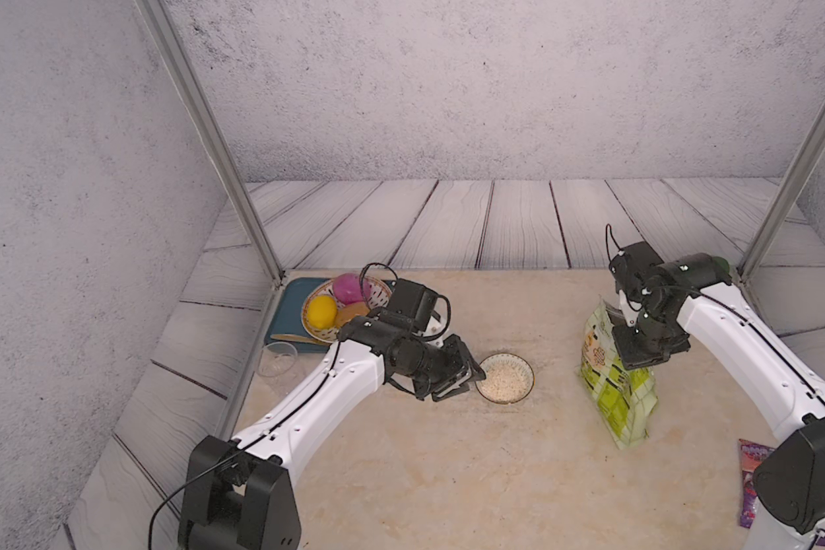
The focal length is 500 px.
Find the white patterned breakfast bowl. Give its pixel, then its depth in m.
(509, 378), 0.980 m
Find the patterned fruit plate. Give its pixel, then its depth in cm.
(379, 287), 116.2 cm
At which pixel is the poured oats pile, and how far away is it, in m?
(510, 378), 0.981 m
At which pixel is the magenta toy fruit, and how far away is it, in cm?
(348, 288), 111.7 cm
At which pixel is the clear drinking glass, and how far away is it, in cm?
(274, 358), 103.0 cm
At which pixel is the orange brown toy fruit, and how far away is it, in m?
(349, 310), 1.087 m
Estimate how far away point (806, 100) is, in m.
0.95
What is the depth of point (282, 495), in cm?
44.1
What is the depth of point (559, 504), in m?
0.88
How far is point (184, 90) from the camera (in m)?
0.89
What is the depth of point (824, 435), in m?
0.46
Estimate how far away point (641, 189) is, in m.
1.10
